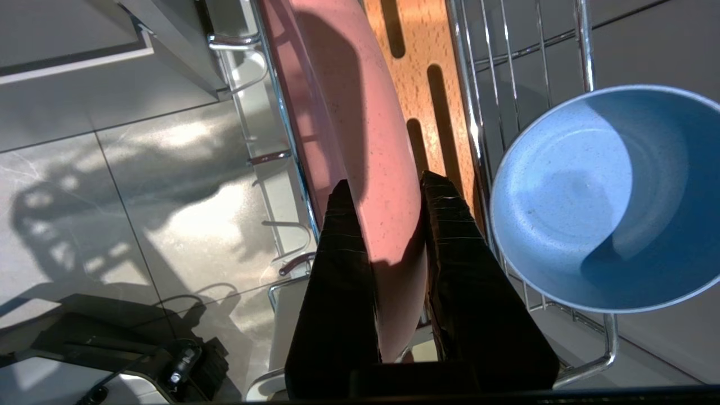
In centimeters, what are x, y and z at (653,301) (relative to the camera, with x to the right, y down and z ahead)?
(15.0, 4.8, 18.3)

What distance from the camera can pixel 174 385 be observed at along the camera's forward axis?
0.531 metres

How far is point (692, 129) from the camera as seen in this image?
17.7 centimetres

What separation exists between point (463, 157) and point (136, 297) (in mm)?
777

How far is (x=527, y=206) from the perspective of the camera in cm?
23.0

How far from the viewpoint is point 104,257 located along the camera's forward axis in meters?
0.731

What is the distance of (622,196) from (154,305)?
0.820 metres

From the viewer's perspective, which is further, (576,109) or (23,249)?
(23,249)

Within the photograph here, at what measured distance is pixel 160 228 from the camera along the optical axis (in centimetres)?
72.2

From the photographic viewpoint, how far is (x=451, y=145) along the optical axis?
0.717 ft

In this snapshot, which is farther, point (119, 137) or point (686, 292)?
point (119, 137)

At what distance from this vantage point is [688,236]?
0.190 meters

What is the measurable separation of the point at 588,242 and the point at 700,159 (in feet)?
0.233

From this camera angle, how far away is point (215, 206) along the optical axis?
26.86 inches

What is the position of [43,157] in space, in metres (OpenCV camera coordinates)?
(-0.586, -0.090, 0.679)

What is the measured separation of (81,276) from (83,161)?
23.4 cm

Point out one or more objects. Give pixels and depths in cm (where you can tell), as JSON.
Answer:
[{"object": "blue-grey bowl", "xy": [590, 197], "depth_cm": 22.6}, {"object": "wooden strip", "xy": [418, 73]}, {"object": "pink plate", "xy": [360, 141]}]

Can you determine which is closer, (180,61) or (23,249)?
(180,61)
